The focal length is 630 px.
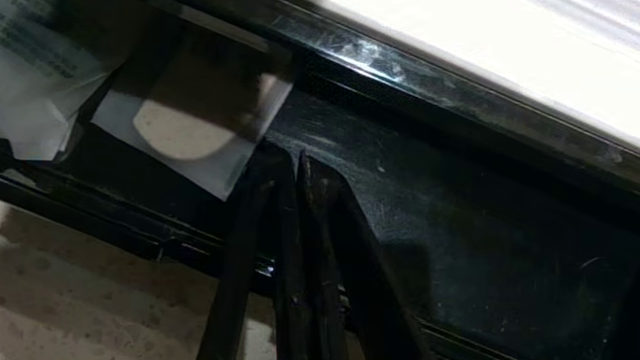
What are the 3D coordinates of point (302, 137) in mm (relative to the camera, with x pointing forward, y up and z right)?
(162, 11, -5)

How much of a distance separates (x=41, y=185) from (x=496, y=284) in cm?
11.4

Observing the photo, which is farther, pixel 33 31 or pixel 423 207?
pixel 423 207

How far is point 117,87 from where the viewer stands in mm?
147

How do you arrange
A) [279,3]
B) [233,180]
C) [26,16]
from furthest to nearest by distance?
[233,180] > [26,16] > [279,3]

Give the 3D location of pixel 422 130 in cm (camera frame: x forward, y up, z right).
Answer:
(16.4, 1.2, 2.5)

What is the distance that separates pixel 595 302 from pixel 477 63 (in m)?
0.090

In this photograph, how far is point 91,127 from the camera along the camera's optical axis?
150mm

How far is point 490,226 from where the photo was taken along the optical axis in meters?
0.169

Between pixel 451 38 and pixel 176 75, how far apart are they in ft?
0.217

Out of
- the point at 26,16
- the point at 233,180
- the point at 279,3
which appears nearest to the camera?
the point at 279,3

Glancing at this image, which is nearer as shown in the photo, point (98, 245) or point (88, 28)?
point (88, 28)

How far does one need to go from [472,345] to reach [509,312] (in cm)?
1.3

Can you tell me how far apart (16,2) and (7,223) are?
6.1 centimetres

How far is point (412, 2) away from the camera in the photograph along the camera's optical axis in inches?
4.47

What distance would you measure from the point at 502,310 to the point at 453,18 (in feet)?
0.280

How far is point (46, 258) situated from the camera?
16.3cm

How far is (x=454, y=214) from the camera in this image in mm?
167

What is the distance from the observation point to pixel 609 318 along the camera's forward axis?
17.3cm

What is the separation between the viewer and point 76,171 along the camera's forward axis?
0.148 m

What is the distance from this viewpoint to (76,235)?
0.165 meters

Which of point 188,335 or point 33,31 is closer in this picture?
point 33,31

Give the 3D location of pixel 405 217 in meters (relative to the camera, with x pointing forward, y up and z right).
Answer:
(0.165, -0.010, 0.021)
